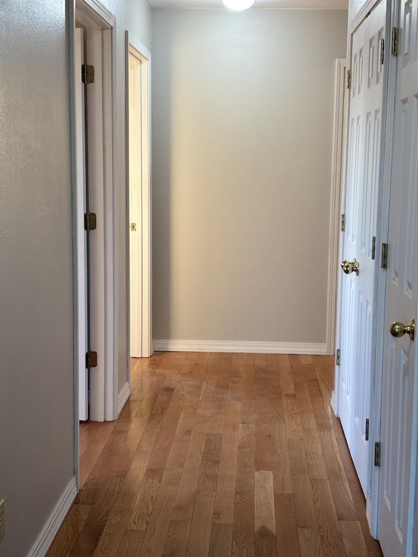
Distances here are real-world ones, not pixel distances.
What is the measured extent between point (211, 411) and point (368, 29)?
2.21 metres

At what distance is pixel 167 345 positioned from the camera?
205 inches

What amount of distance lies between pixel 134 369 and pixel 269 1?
271 cm

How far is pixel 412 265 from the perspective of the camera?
202 cm

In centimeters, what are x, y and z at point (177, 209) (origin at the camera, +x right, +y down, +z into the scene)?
(-23, -52, 503)

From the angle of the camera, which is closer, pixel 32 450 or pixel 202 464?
pixel 32 450

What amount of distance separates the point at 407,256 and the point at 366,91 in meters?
1.23

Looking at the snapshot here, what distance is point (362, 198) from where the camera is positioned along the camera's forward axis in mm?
3109

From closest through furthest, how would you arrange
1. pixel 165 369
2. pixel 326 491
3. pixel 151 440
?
pixel 326 491 → pixel 151 440 → pixel 165 369

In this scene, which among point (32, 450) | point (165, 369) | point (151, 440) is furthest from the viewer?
point (165, 369)

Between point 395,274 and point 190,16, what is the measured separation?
3245 millimetres

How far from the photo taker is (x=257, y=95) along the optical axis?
16.0 ft

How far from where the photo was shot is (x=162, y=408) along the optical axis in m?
3.93

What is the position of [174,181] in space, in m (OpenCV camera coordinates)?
(-0.26, -0.72, 5.00)

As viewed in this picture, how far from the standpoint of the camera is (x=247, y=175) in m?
4.95

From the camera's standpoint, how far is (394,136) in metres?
2.35

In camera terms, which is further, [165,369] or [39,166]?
[165,369]

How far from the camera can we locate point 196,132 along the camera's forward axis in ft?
16.2

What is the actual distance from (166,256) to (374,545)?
3.01 m

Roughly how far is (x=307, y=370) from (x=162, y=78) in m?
2.36

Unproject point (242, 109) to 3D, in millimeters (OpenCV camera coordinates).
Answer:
(246, -1237, 4883)

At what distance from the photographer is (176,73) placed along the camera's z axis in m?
4.88

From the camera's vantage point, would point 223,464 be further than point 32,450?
Yes
